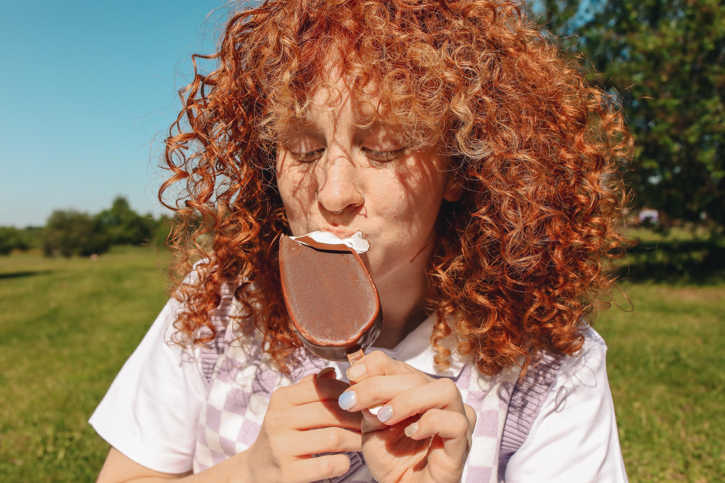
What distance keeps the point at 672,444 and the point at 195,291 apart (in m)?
3.41

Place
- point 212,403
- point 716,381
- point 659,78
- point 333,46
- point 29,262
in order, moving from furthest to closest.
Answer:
point 29,262 → point 659,78 → point 716,381 → point 212,403 → point 333,46

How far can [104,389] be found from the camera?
4.95 m

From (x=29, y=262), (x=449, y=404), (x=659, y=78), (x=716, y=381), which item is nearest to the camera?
(x=449, y=404)

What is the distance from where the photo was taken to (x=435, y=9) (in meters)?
1.38

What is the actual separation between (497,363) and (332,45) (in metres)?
1.03

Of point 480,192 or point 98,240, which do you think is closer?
point 480,192

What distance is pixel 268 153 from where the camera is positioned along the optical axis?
1535 millimetres

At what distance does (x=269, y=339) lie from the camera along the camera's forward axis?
5.36ft

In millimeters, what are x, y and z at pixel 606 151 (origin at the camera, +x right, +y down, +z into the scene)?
(816, -301, 1675)

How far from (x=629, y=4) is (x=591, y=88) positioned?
32.7ft

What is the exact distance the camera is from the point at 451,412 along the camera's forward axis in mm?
1093

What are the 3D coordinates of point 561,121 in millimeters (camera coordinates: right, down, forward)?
(594, -360, 1501)

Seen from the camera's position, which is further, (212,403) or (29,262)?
(29,262)

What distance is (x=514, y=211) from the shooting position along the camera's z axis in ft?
4.73

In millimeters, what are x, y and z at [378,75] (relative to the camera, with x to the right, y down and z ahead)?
(41, -430, 1300)

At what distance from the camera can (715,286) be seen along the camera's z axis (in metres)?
9.23

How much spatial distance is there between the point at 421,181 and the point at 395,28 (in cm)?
41

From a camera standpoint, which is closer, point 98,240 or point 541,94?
point 541,94

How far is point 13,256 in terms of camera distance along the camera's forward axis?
2816cm

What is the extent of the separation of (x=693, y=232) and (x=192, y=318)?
1222cm

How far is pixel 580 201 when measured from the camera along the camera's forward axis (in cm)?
150

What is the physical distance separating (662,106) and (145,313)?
32.8 feet
